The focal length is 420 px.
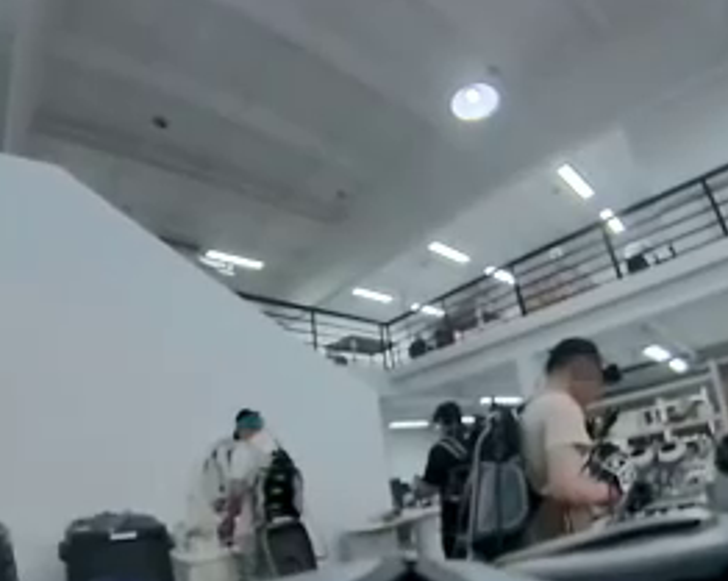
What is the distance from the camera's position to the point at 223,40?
16.369ft

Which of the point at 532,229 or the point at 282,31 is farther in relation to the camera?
the point at 532,229

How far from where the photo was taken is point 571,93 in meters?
5.694

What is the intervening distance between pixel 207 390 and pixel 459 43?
5.341m

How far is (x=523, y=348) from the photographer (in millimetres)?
5287

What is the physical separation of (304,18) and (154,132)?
2.763 metres

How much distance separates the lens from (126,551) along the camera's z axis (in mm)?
1725

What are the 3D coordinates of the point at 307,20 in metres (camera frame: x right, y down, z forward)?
(-0.742, -3.404, 4.949)

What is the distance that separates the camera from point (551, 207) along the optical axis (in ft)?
26.217

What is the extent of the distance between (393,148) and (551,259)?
3.166m

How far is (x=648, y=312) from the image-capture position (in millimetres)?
4238

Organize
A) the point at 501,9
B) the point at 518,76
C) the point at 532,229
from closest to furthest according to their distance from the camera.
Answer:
the point at 501,9 < the point at 518,76 < the point at 532,229

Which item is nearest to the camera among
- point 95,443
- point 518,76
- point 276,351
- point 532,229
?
point 95,443

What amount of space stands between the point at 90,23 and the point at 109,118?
1.506 meters

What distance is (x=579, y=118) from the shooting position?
5.876m

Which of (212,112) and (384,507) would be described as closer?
(384,507)

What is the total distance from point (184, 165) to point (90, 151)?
4.897ft

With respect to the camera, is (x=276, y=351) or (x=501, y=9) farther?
(x=501, y=9)

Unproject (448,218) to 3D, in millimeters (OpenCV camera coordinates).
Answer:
(1541, -1355, 7642)

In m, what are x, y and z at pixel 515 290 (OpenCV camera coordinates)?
(2.166, -0.036, 5.795)

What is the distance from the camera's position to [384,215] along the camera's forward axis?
807.4cm

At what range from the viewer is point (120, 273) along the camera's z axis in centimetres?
311.9

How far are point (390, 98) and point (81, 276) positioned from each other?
489.2 cm
